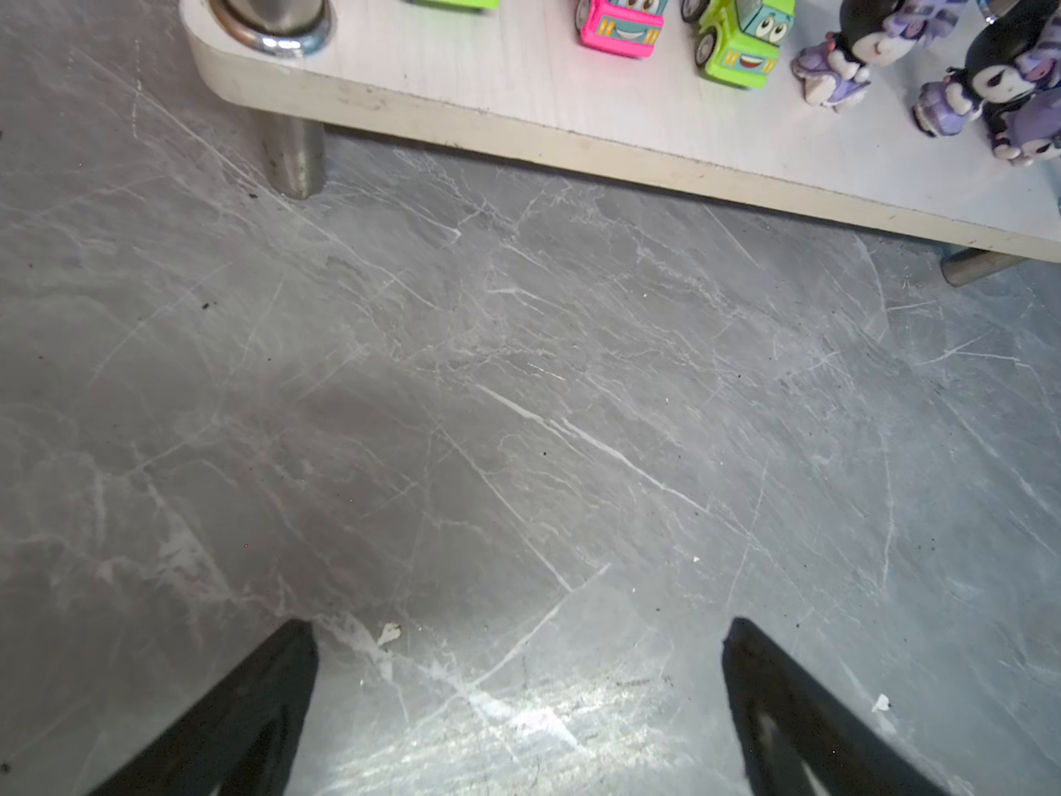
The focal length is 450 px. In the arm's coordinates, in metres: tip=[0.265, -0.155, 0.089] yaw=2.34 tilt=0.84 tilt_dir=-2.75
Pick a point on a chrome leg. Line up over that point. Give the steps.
Chrome leg: at (290, 134)
Where the gripper would land: (444, 598)
Gap right in the image: about -0.065 m
Gap up in the image: about 0.143 m
Image right, in the arm's axes = (cos(yaw), sin(yaw)) = (cos(2.34), sin(2.34)) = (-0.696, 0.718)
Image up, in the arm's axes = (-sin(yaw), cos(yaw)) = (-0.718, -0.696)
Move = gap right * image right + gap up * image up = -0.065 * (-0.696, 0.718) + 0.143 * (-0.718, -0.696) = (-0.057, -0.146) m
New position = tip + move = (0.265, -0.155) + (-0.057, -0.146) = (0.208, -0.301) m
Distance to move = sqrt((-0.057)^2 + (-0.146)^2) = 0.157 m
Lined up to begin with (within 0.02 m)? 0.157 >= 0.02, so no
